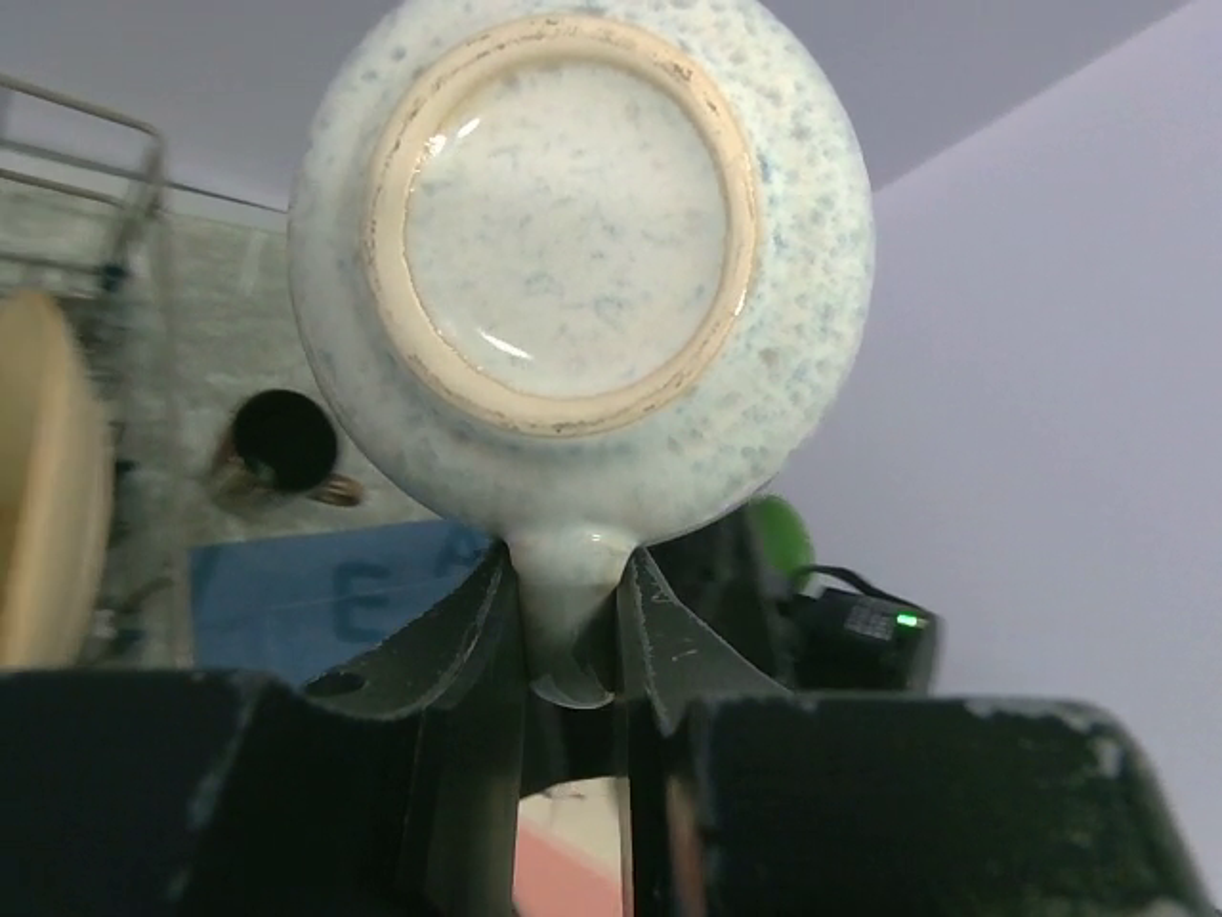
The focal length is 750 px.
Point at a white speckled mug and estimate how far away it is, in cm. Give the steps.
Location: (583, 230)
Edge pixels: (324, 101), (787, 453)
Size in pixels = √((787 − 324)² + (453 − 101)²) = 582 px
Real size ≈ 9.1 cm
Depth = focal length × real size / size in pixels = 750 × 9.1 / 582 = 11.7 cm
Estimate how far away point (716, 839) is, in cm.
3.0
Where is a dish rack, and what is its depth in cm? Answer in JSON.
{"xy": [83, 220], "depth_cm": 48.6}
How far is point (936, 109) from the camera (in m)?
0.65
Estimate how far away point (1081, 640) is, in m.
0.64
